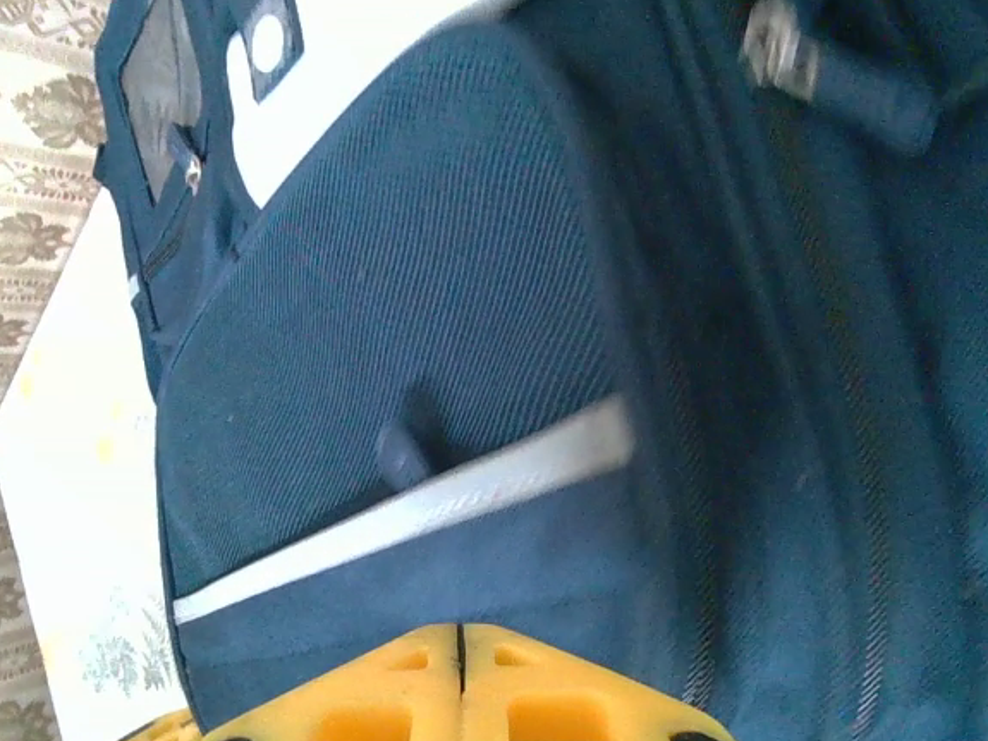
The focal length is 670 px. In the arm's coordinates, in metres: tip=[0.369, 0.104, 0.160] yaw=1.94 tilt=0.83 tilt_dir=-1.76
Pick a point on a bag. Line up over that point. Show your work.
Bag: pixel (758, 547)
Going straight down, the gripper lands at: (605, 588)
Offset right in the picture: about 0.021 m
Offset up in the picture: about 0.008 m
Picture right, in the arm's axes = (cos(yaw), sin(yaw)) = (cos(1.94), sin(1.94)) = (-0.361, 0.933)
Picture up, in the arm's axes = (-sin(yaw), cos(yaw)) = (-0.933, -0.361)
Move = offset right * picture right + offset up * picture up = 0.021 * (-0.361, 0.933) + 0.008 * (-0.933, -0.361) = (-0.015, 0.017) m
Goal = tip + move = (0.369, 0.104) + (-0.015, 0.017) = (0.354, 0.121) m
Length of the move = sqrt((-0.015)^2 + 0.017^2) = 0.023 m
Lined up before moving (within 0.02 m)? 0.023 >= 0.02, so no
